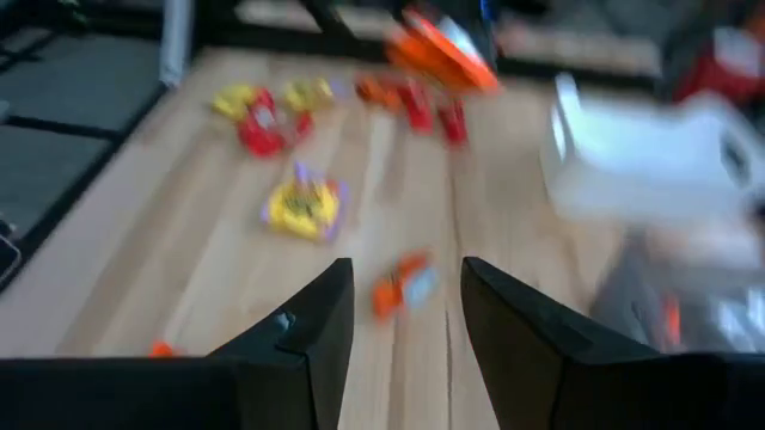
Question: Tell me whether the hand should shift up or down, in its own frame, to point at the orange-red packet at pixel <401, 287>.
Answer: down

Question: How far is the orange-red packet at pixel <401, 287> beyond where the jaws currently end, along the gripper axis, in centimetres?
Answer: 18.7 centimetres

